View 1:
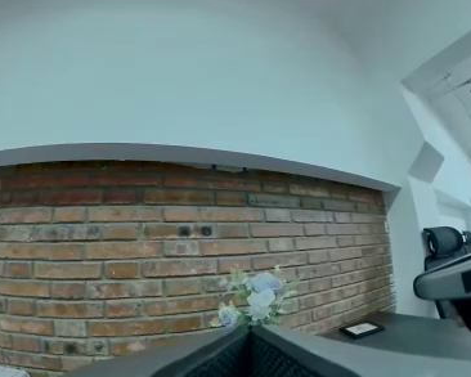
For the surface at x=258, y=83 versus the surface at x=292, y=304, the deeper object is the surface at x=258, y=83.
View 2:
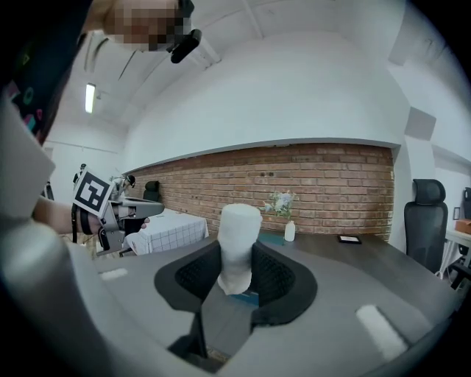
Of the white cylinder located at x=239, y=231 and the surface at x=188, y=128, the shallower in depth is the white cylinder located at x=239, y=231.
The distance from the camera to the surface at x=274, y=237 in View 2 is 55.2 centimeters.
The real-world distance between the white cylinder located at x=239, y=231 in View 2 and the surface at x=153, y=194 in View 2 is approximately 181.2 centimeters.
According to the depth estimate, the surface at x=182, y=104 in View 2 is 118.9 centimeters from the camera.
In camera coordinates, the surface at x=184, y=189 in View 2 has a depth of 125.2 centimeters.
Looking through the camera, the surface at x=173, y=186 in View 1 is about 62.8 centimeters away.
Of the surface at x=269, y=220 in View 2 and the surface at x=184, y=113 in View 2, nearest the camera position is the surface at x=269, y=220 in View 2.
